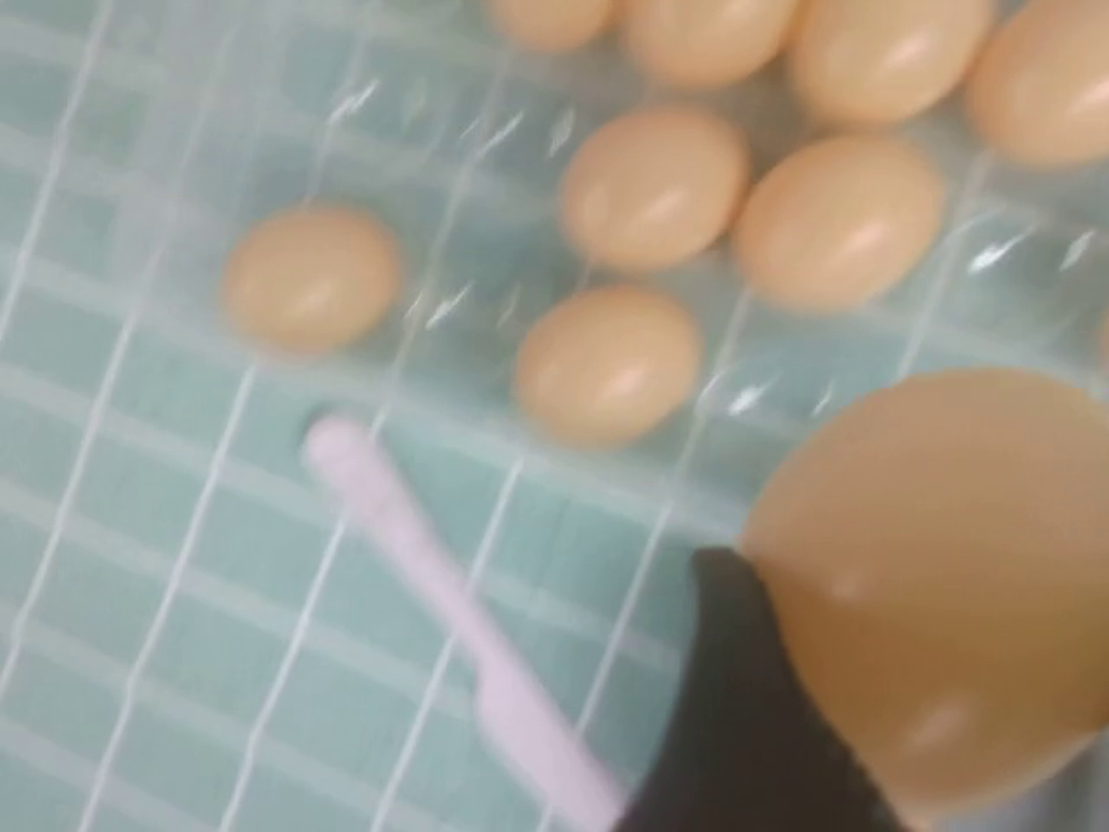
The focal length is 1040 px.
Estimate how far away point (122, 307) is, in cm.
36.2
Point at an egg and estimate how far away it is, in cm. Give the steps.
Pixel: (610, 363)
Edge pixels: (538, 425), (678, 304)
Size in pixels = sqrt((678 - 538)**2 + (425 - 304)**2) = 185 px
Actual size ~ 5.1 cm
Depth = focal length * actual size / size in pixels = 1040 * 5.1 / 185 = 28.7 cm
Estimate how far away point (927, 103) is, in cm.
27.5
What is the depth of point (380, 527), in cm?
33.0
